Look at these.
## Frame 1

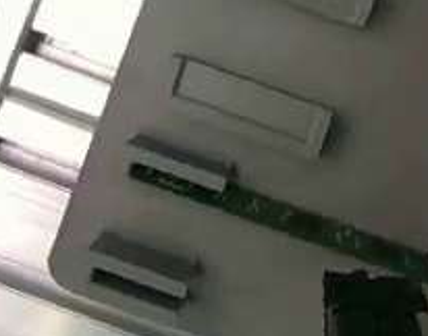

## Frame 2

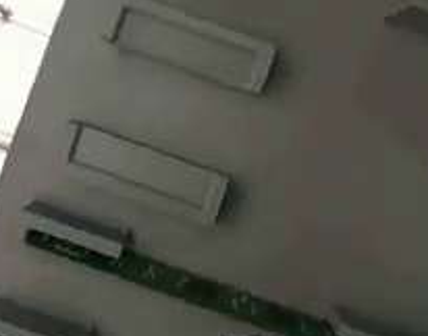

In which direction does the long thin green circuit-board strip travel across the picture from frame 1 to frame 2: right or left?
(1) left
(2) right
(1)
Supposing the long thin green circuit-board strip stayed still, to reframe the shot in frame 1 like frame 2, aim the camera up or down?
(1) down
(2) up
(2)
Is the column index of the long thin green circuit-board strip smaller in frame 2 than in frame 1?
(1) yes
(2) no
(1)
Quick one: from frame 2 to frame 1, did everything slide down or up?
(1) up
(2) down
(1)
